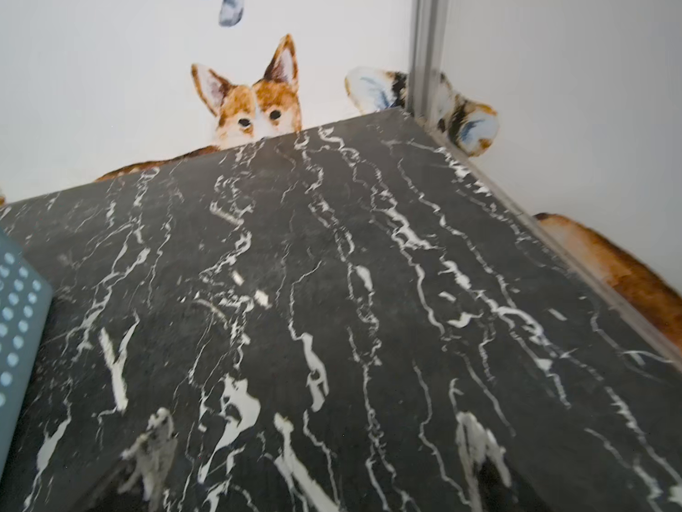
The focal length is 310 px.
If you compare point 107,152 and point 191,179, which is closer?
point 191,179

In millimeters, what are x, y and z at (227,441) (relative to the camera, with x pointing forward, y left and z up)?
(183, 70, -106)

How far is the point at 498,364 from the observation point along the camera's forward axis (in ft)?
0.67

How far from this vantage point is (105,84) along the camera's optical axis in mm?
387

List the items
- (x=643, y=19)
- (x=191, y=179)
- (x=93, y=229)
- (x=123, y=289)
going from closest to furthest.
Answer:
(x=643, y=19)
(x=123, y=289)
(x=93, y=229)
(x=191, y=179)

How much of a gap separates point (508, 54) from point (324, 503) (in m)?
0.40

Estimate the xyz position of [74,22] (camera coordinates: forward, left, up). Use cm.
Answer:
(34.1, 32.0, 26.2)

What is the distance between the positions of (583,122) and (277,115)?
37.6 cm

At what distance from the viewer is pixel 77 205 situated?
378 millimetres

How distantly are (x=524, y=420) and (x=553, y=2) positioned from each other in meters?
0.31

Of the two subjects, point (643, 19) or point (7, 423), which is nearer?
point (7, 423)

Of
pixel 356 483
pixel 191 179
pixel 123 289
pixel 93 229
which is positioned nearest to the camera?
pixel 356 483

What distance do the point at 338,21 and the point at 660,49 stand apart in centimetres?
33.9

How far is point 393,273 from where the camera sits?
0.26 metres

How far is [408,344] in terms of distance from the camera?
0.22 metres

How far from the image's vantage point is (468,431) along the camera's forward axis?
0.18 m

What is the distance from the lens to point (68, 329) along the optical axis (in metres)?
0.24

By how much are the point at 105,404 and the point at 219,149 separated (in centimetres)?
37.8

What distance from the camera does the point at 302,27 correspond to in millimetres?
411

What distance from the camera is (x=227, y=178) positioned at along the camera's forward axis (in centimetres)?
38.6

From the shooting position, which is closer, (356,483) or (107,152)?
(356,483)

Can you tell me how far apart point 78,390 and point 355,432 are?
20.2 cm

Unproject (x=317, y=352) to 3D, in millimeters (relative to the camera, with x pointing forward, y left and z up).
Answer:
(218, 18, -64)
